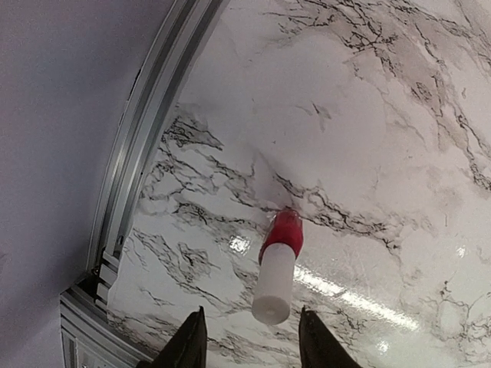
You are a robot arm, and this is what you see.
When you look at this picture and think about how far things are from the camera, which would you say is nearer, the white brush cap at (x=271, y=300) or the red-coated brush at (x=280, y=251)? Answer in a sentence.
For the white brush cap at (x=271, y=300) versus the red-coated brush at (x=280, y=251), closer to the camera is the white brush cap.
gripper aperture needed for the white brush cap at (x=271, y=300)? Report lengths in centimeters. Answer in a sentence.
The white brush cap at (x=271, y=300) is approximately 1.4 cm in width.
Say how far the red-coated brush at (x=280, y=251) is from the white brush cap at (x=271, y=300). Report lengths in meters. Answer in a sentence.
A string stretched from the red-coated brush at (x=280, y=251) to the white brush cap at (x=271, y=300) would measure 0.033 m.
